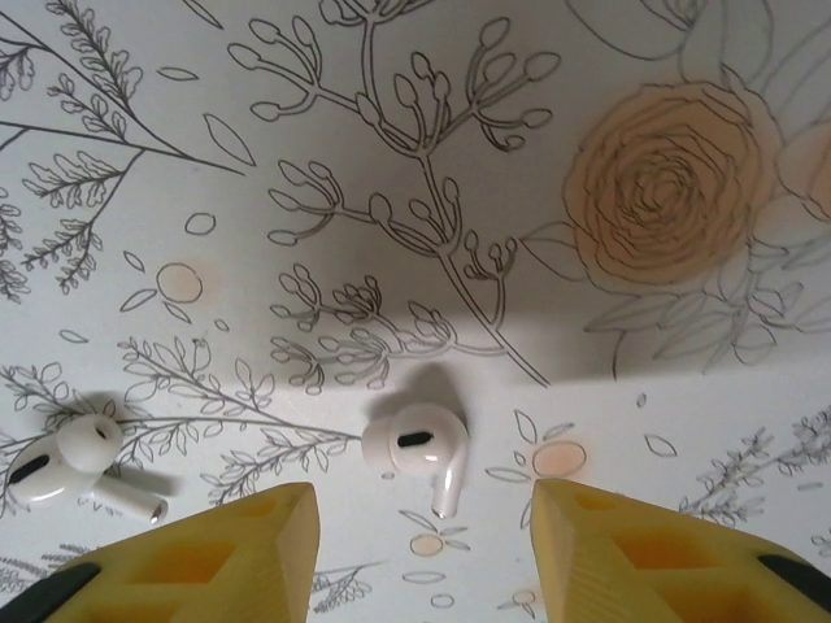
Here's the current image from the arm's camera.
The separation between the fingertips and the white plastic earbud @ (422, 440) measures 0.6 inches.
